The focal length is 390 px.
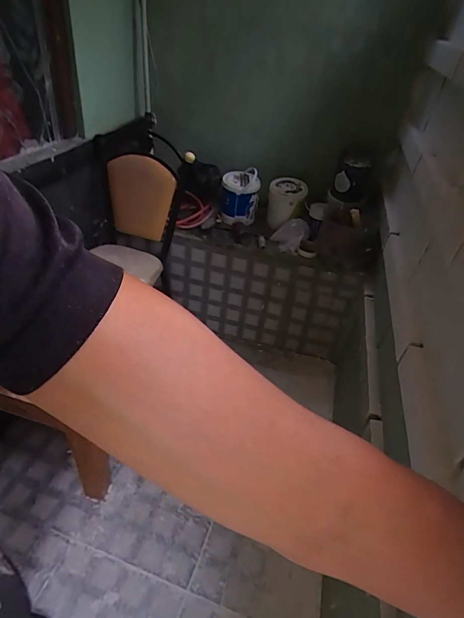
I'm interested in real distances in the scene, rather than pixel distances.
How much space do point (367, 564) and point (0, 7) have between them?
145.7 centimetres

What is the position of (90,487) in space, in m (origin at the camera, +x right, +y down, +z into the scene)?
(-0.499, 0.629, 1.371)

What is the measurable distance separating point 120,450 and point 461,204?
3.991 ft

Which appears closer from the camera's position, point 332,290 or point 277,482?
point 277,482

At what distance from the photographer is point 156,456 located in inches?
6.44

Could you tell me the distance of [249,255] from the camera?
5.879 feet

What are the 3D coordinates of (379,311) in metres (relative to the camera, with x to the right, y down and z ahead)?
(0.558, 0.010, 1.476)

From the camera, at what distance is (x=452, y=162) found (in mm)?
1090

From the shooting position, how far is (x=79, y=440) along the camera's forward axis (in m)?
1.432

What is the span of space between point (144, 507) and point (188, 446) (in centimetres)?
138.7

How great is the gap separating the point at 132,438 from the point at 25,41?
1423 millimetres

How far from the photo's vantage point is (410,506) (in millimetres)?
184

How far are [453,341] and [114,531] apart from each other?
3.881 ft

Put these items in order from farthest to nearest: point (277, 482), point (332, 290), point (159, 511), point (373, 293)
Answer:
point (332, 290)
point (373, 293)
point (159, 511)
point (277, 482)

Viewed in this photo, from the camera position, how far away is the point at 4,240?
0.483 ft

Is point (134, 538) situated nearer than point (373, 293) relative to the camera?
Yes

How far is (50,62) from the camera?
1322mm

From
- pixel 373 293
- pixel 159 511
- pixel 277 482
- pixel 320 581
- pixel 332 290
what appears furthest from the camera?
pixel 332 290

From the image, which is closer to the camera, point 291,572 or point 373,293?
point 291,572

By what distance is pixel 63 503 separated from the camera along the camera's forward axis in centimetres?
133.3

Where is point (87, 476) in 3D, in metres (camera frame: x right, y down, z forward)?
(-0.516, 0.600, 1.392)

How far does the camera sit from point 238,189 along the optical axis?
1.754 metres

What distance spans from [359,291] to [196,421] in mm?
1605
